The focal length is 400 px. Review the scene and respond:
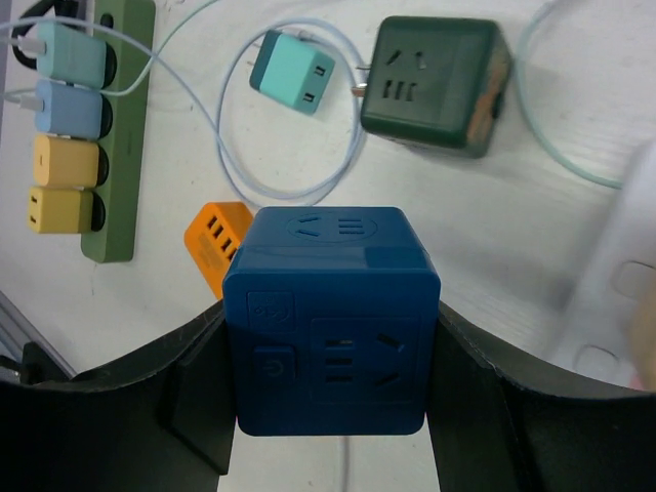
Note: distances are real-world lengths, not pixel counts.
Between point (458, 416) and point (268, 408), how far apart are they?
54 mm

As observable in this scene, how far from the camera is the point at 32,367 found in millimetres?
515

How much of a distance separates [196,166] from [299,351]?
0.281 metres

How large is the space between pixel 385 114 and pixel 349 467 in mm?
246

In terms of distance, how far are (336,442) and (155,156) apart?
0.296 meters

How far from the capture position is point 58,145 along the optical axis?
0.337m

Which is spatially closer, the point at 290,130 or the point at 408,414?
the point at 408,414

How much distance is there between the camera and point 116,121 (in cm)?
35.7

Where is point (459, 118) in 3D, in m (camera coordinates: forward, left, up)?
(0.179, -0.055, 0.060)

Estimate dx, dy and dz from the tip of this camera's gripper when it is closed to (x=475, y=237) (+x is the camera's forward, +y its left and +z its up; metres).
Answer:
(0.085, -0.082, 0.027)

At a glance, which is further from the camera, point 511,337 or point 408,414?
point 511,337

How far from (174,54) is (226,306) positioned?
1.071 feet

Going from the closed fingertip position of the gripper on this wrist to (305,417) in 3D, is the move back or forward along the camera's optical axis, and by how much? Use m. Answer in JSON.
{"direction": "back", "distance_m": 0.031}

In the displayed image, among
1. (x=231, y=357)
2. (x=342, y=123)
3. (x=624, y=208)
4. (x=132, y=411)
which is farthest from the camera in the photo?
(x=342, y=123)

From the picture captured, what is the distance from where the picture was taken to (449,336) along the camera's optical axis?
0.334 ft

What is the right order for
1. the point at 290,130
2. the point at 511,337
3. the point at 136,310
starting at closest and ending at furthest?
1. the point at 511,337
2. the point at 290,130
3. the point at 136,310

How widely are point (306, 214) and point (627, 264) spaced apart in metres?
0.142

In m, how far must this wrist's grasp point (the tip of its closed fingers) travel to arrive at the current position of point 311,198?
0.153

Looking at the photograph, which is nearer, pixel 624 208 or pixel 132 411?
pixel 132 411

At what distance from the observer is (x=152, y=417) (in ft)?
0.231

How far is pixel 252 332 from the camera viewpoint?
0.357ft

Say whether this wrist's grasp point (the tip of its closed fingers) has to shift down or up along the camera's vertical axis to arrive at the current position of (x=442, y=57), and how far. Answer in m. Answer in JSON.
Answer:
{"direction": "up", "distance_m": 0.105}

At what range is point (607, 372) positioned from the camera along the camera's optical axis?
0.180m

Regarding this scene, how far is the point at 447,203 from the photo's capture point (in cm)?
24.1

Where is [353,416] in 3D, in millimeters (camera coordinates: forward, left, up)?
(119, -5, -49)

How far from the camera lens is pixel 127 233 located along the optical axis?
0.395 m

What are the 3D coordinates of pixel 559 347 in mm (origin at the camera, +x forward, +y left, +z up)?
(198, -111, -47)
